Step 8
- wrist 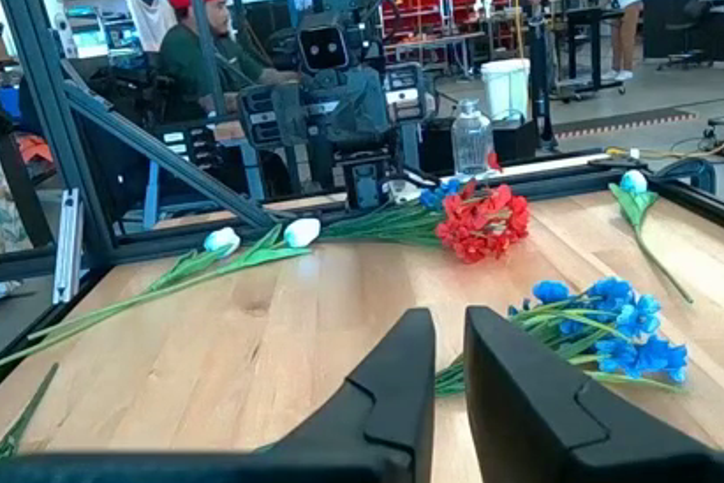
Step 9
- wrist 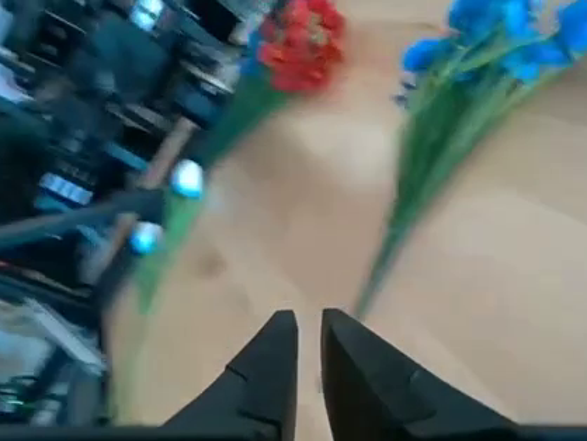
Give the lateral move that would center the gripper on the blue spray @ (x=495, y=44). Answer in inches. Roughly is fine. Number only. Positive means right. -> 5
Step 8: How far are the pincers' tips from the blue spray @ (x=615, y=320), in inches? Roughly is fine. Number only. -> 13
